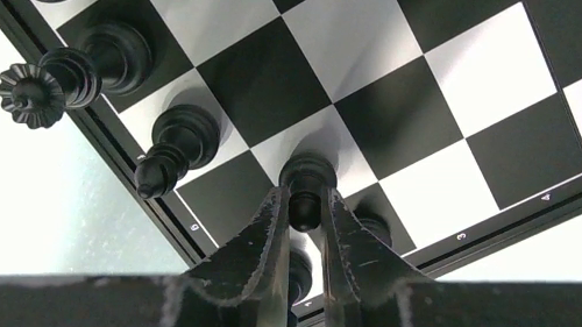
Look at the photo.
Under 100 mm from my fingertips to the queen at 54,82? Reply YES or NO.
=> YES
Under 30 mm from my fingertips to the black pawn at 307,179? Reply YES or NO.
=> YES
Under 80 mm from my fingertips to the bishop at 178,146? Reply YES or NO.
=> YES
